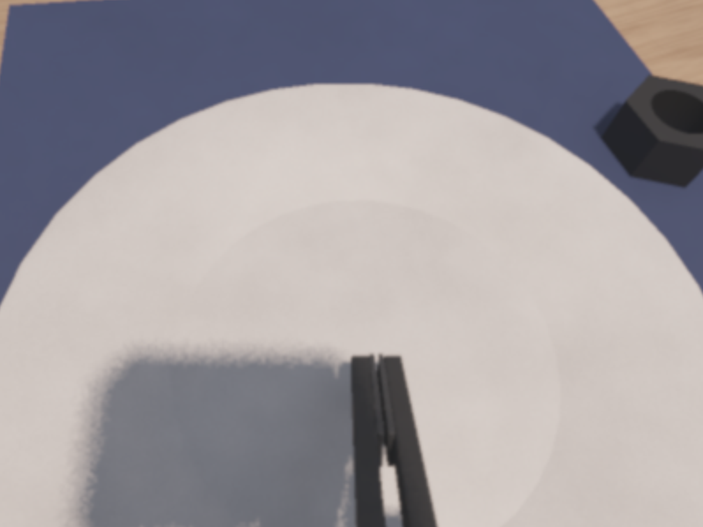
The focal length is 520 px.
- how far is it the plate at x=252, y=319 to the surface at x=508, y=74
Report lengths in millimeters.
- Roughly 166 millimeters.
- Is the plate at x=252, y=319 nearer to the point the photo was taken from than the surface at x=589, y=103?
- yes
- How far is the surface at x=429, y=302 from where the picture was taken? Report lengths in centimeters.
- Maybe 16.9 centimeters.
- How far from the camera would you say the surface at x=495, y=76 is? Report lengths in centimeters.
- That's 23.8 centimeters.
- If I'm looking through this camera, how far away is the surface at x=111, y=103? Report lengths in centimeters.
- That's 21.0 centimeters.
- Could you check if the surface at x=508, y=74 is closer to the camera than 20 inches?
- yes
